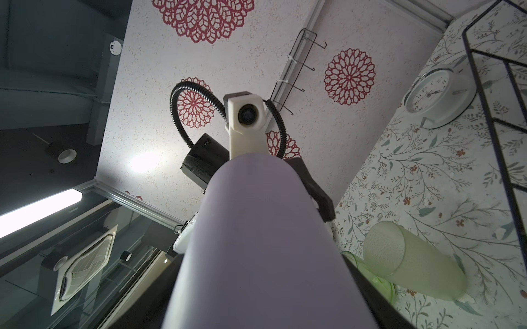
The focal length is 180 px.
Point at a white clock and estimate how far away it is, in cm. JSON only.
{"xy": [442, 94], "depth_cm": 37.4}
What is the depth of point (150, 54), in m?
0.653
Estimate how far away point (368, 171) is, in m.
0.583
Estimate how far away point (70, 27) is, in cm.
192.6
